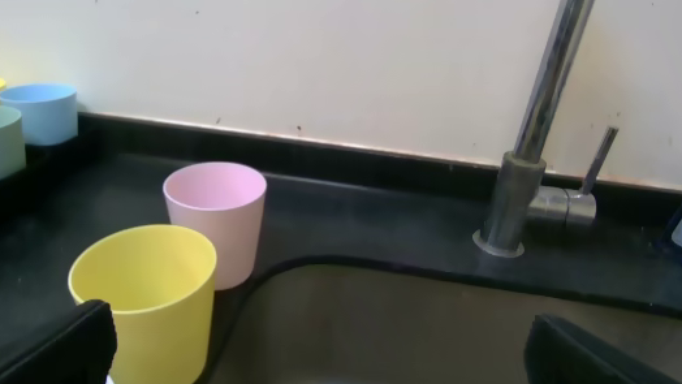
Input: Range to pixel 314,98?
Output: 481mm or so.
Input: Of pixel 419,361 and pixel 199,51, which one is farther from the camera?
Output: Pixel 199,51 is the farther one.
Input: Straight-line distance, pixel 199,51 to pixel 474,121?
Output: Around 316mm.
Input: Is pixel 643,150 nearer than 1000mm to the camera or not? (yes/no)
Output: Yes
Input: Which of these is closer to the viewer: pixel 504,346 or pixel 268,20?
Output: Pixel 504,346, I think.
Input: Depth estimate for pixel 474,121, please.
Output: Around 474mm.
